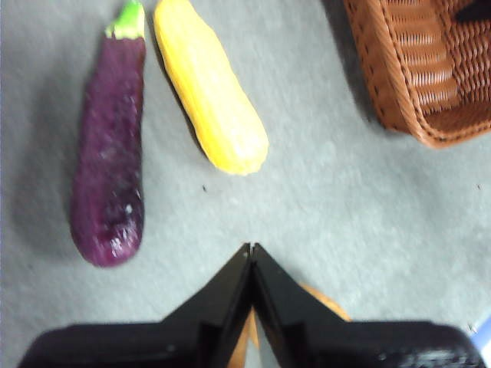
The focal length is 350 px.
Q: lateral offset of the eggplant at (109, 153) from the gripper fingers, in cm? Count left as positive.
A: +8
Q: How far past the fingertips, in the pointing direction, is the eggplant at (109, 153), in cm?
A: 8
